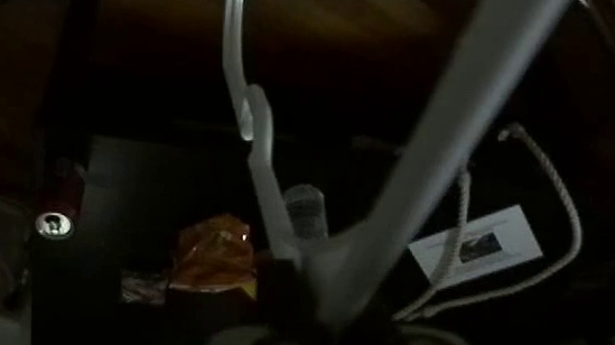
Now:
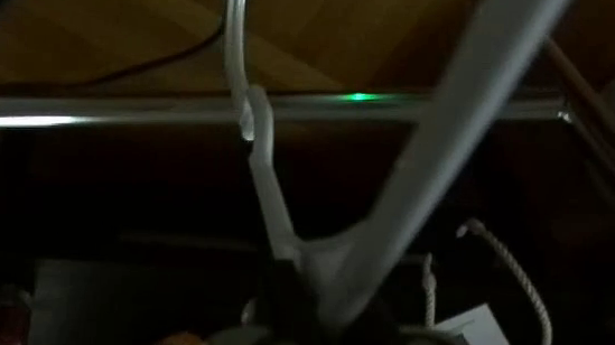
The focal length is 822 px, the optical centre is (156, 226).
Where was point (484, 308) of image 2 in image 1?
[517, 209]
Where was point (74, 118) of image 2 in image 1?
out of view
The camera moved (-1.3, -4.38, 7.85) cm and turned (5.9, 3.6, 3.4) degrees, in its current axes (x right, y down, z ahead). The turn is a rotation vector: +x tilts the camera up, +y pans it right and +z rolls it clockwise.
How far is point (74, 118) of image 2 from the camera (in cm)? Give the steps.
Match in image 1: out of view, so can't triangulate
Depth ≈ 51.7 cm
